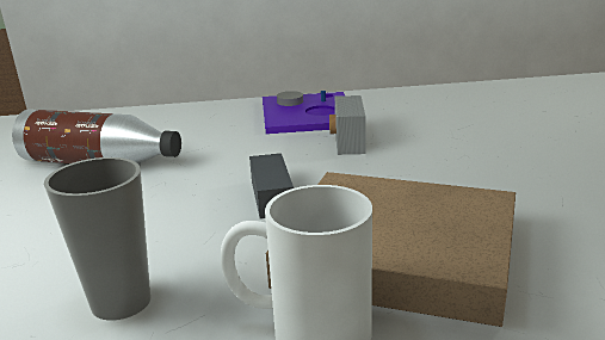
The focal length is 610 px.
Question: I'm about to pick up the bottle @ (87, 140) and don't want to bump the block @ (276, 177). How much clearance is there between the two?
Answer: 9.7 centimeters

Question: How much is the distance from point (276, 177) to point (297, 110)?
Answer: 27.3 centimeters

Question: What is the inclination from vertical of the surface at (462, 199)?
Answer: 90 degrees

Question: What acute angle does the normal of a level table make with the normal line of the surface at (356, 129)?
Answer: 90 degrees

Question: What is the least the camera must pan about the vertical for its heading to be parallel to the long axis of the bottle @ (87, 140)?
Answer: 74 degrees

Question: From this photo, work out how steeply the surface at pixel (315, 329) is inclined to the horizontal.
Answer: 90 degrees

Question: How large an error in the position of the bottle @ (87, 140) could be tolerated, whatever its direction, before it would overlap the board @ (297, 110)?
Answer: 13.1 centimeters

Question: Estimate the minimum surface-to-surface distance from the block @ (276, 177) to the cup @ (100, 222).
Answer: 13.9 centimeters

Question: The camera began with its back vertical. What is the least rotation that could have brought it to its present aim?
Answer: 24 degrees

